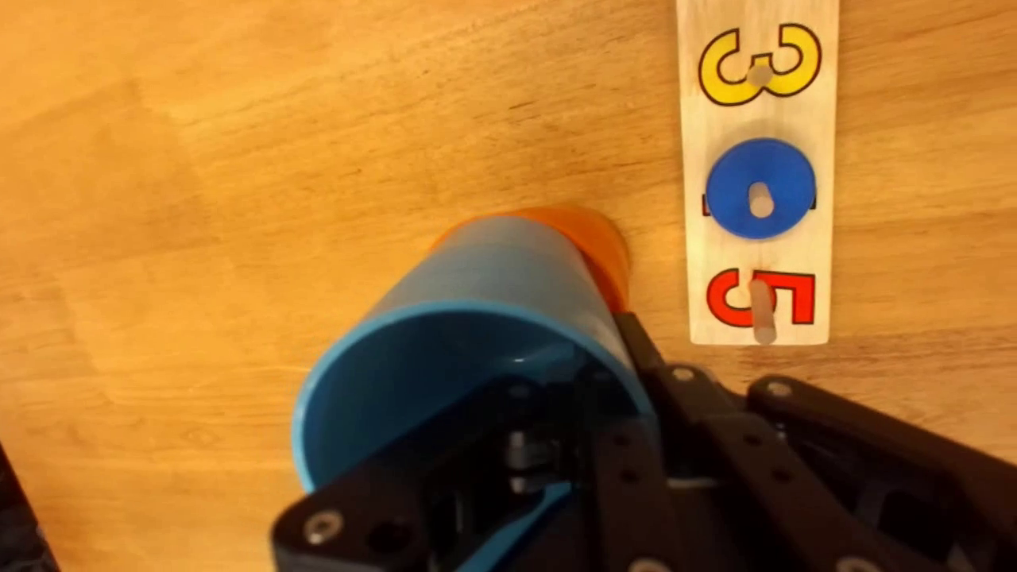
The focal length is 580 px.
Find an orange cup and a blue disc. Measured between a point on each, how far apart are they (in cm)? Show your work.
Orange cup: pixel (603, 241), depth ≈ 23.4 cm
Blue disc: pixel (733, 190), depth ≈ 22.3 cm
Difference in the image plane ≈ 5.2 cm
Depth difference = 23.4 − 22.3 = 1.1 cm
Distance = √(difference in the image plane² + depth difference²) = √(5.2² + 1.1²) = 5.3 cm
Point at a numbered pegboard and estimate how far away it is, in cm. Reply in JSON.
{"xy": [758, 121], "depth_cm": 22.2}
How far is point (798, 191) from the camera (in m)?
0.21
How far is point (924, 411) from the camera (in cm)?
24.7
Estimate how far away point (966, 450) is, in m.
0.10
